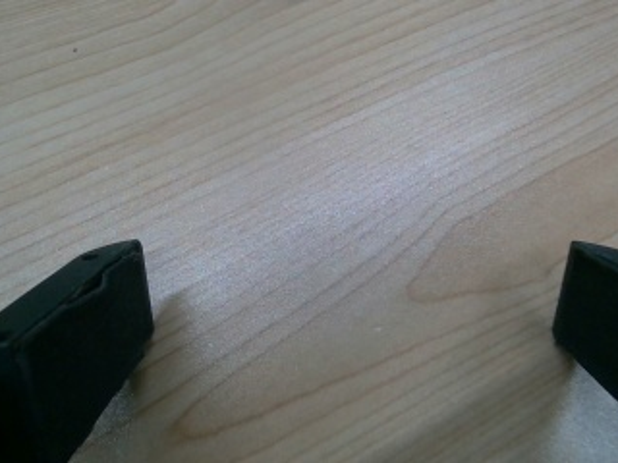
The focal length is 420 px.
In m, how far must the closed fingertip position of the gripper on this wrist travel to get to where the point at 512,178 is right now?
0.051

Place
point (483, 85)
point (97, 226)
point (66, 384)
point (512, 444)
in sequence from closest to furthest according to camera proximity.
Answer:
point (66, 384), point (512, 444), point (97, 226), point (483, 85)

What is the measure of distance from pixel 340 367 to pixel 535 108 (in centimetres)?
9.7

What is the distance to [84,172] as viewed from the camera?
0.116 m

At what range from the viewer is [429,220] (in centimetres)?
10.9

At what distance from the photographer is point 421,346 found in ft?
0.310

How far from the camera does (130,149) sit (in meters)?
0.119

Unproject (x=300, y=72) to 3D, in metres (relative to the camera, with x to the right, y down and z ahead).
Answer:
(-0.003, -0.050, 0.132)

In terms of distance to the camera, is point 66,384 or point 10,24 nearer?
point 66,384

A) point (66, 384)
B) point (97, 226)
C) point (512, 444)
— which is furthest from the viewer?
point (97, 226)

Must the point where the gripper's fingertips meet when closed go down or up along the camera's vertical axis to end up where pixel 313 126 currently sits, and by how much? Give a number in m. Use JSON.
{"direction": "up", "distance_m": 0.038}

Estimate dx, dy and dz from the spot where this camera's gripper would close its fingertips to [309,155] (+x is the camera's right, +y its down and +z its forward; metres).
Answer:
(-0.010, -0.029, 0.005)

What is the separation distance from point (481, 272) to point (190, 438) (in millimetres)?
76

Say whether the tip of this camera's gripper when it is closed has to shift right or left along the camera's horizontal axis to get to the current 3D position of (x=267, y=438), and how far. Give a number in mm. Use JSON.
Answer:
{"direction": "left", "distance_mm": 19}

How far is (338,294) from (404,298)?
0.051 ft

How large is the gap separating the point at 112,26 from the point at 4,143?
54 mm

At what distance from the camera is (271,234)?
0.352ft

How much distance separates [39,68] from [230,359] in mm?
113

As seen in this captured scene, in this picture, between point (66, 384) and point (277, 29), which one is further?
point (277, 29)

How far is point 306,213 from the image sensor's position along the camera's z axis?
0.360 ft

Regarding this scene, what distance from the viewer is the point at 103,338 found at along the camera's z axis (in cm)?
7.0

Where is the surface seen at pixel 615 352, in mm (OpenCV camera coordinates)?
(53, 21, 71)

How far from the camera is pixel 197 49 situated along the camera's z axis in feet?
0.449

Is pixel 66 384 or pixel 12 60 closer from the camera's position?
pixel 66 384

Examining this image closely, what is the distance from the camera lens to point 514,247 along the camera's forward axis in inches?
4.15

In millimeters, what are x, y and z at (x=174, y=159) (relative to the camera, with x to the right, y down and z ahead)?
(-38, -20, 117)
